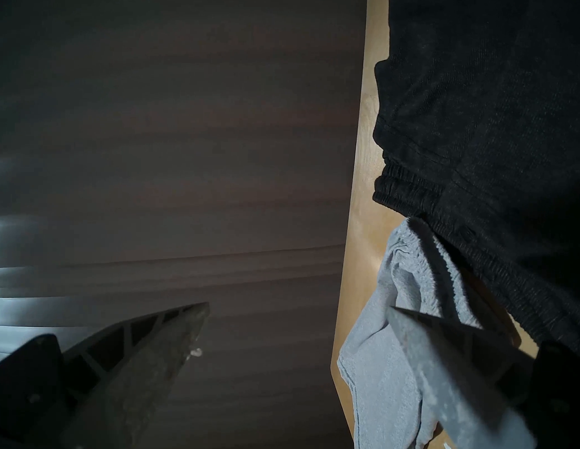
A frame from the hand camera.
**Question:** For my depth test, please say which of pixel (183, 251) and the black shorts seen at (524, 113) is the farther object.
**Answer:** Pixel (183, 251).

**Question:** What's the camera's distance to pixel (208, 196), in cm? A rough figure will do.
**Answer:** 96 centimeters.

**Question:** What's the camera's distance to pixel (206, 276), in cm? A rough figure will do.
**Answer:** 110 centimeters.

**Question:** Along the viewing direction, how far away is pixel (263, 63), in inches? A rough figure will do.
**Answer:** 31 inches.

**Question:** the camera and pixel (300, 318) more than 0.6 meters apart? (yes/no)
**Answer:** Yes.

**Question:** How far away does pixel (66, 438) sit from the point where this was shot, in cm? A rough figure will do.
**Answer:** 4 centimeters.

